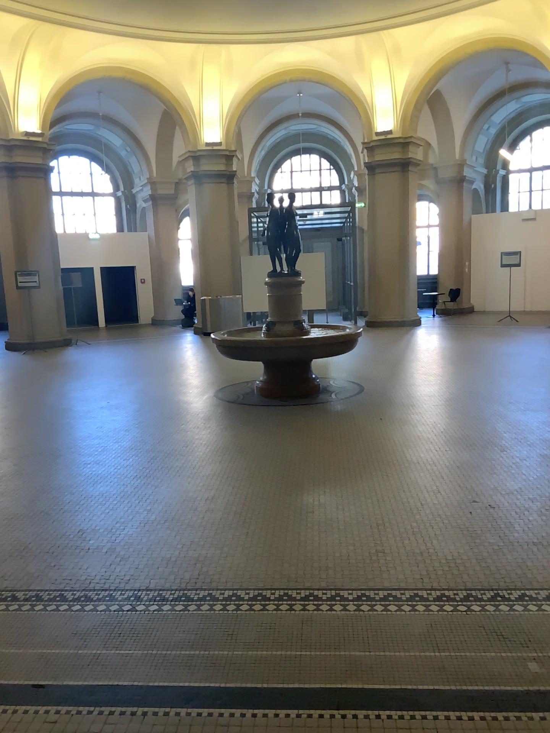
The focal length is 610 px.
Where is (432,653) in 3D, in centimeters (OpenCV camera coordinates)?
(64, 118, 244)

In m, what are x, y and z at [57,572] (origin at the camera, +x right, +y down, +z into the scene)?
(-1.15, 1.14, 3.24)

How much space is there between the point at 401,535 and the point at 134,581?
151cm

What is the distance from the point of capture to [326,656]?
2.45 meters

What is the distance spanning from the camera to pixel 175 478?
467 cm

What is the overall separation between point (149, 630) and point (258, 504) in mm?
1525

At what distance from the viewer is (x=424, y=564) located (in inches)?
124

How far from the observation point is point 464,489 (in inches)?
164

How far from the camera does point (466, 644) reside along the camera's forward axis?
248cm

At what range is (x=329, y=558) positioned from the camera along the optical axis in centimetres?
328

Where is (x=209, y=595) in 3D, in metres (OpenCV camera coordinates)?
(-0.31, 1.15, 2.95)

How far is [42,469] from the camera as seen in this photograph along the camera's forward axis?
16.1 ft

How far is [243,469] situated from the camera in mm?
4848

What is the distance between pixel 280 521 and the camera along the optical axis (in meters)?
3.81

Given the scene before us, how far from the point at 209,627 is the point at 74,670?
58 centimetres

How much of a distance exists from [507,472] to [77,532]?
3.01m
